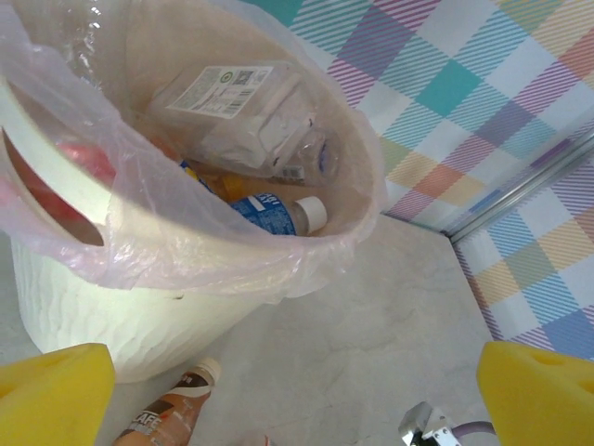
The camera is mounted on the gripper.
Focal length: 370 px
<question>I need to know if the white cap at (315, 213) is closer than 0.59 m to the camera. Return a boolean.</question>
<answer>True</answer>
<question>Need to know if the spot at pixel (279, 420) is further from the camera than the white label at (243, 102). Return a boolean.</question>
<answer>True</answer>
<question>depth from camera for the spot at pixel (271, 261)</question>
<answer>Approx. 184 mm</answer>
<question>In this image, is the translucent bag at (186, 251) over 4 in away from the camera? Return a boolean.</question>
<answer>True</answer>
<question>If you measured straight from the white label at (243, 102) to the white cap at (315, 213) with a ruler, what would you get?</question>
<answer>Approx. 105 mm</answer>
